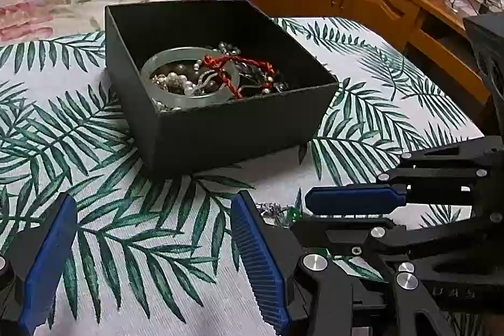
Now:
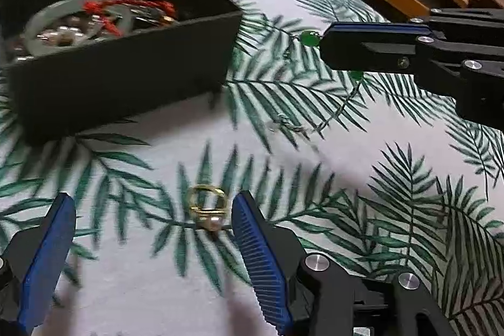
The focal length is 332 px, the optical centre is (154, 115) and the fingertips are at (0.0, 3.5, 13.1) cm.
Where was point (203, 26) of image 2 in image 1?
[309, 94]
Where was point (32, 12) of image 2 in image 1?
[147, 56]
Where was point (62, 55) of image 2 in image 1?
[200, 110]
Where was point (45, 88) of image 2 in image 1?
[179, 136]
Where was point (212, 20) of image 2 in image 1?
[315, 89]
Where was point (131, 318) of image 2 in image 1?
[244, 332]
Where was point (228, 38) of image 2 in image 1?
[324, 104]
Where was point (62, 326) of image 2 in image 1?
out of view
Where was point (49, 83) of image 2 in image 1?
[183, 132]
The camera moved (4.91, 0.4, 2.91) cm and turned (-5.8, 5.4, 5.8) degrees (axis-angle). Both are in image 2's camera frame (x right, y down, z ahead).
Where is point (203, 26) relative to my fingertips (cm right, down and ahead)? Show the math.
Match in image 1: (309, 94)
Lens distortion: too large to triangulate
Estimated depth: about 16.3 cm
Right of the camera: about 2.5 cm
Down from the camera: about -4.5 cm
Offset = (right, down, depth) - fingertips = (2.5, -4.5, 16.3) - (0.0, 3.5, 13.1) = (2.5, -8.0, 3.2) cm
Between the fingers? no
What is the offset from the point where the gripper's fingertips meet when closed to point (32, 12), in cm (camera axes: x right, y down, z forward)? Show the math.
Match in image 1: (147, 56)
Lens distortion: too large to triangulate
Estimated depth: about 23.2 cm
Right of the camera: about -9.3 cm
Down from the camera: about -7.9 cm
Offset = (right, down, depth) - fingertips = (-9.3, -7.9, 23.2) - (0.0, 3.5, 13.1) = (-9.3, -11.4, 10.1) cm
Between the fingers? no
